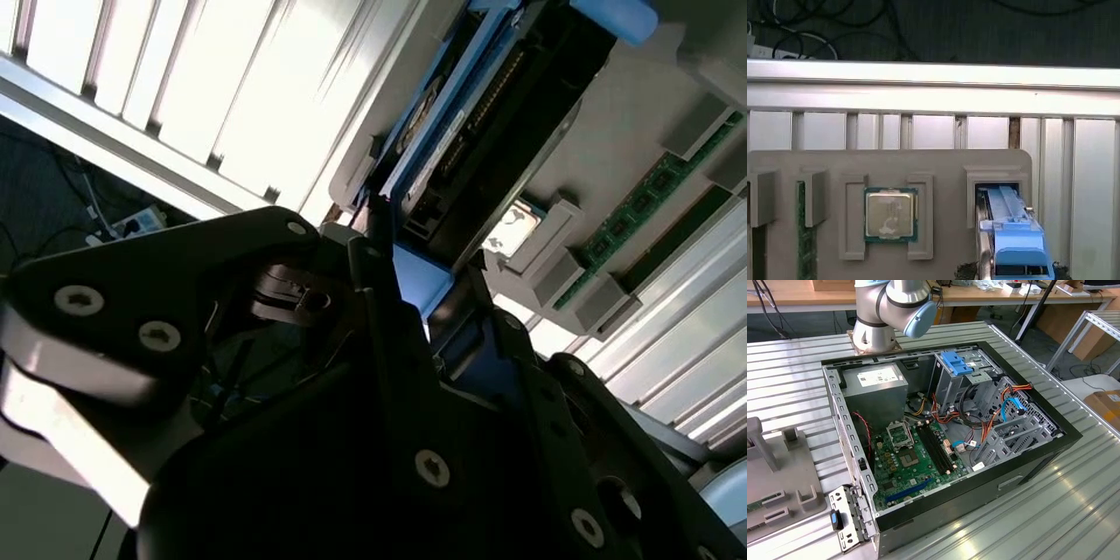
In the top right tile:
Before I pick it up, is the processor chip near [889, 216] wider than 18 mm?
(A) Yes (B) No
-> A
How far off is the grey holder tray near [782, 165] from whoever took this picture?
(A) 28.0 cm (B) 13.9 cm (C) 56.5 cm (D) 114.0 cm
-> A
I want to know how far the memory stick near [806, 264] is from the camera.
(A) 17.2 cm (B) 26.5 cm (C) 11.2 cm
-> B
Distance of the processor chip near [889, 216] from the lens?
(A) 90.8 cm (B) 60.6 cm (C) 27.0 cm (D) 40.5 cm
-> C
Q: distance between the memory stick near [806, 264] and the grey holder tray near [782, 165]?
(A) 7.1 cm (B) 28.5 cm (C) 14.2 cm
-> A
